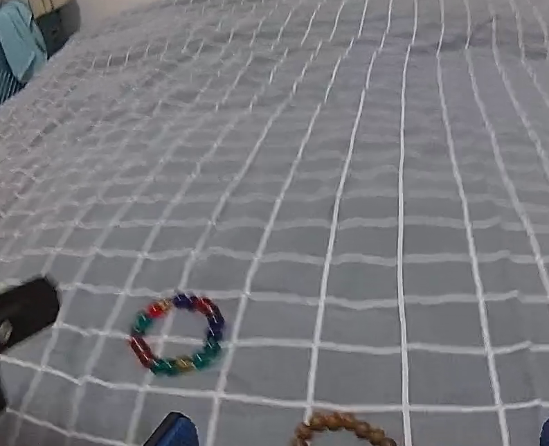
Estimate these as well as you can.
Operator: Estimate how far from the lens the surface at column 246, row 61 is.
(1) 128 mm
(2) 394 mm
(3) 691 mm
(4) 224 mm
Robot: (3) 691 mm
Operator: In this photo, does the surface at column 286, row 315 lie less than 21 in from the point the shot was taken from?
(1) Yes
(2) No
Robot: (1) Yes
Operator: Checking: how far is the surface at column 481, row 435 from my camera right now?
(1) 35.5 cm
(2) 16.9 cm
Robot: (2) 16.9 cm
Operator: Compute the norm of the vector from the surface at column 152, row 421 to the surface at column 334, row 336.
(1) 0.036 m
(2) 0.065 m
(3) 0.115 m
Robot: (3) 0.115 m
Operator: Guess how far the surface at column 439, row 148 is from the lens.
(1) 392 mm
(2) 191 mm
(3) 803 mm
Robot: (1) 392 mm
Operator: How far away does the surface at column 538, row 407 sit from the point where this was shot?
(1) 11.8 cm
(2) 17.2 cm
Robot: (2) 17.2 cm
